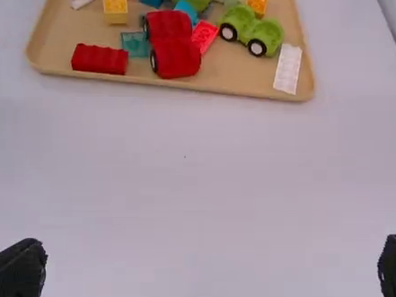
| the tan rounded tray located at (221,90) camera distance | 0.451 m |
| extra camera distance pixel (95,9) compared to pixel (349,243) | 0.132 m |
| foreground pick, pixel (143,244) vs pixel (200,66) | pixel (143,244) |
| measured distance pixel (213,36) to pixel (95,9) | 0.177 m |
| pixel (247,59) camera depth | 0.495 m |
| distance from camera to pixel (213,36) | 0.492 m |
